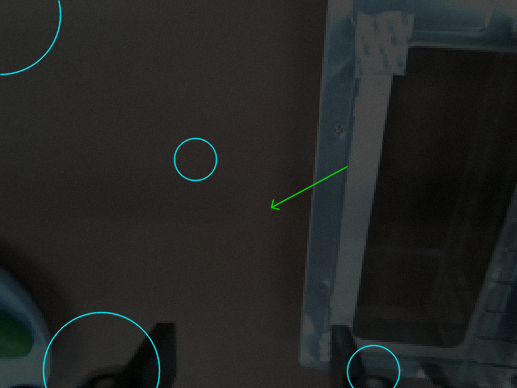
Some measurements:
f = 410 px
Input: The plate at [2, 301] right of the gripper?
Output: No.
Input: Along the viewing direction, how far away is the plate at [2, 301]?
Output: 36.1 cm.
